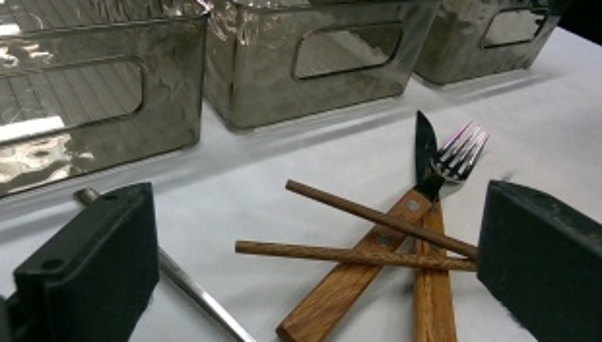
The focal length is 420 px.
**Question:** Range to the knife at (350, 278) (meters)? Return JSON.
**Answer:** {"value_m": 0.172}

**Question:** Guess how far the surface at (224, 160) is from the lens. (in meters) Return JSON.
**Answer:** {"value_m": 0.234}

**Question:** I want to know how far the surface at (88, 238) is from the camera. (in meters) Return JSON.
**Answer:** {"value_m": 0.065}

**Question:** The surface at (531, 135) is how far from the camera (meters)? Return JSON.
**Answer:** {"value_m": 0.320}

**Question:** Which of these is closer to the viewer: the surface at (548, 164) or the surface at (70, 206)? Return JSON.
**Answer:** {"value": "surface at (70, 206)"}

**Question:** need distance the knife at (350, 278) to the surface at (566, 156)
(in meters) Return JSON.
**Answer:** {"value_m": 0.222}

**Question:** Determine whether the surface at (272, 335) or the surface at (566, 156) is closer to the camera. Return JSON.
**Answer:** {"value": "surface at (272, 335)"}

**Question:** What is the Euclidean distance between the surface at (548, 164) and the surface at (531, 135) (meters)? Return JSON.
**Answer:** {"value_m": 0.035}

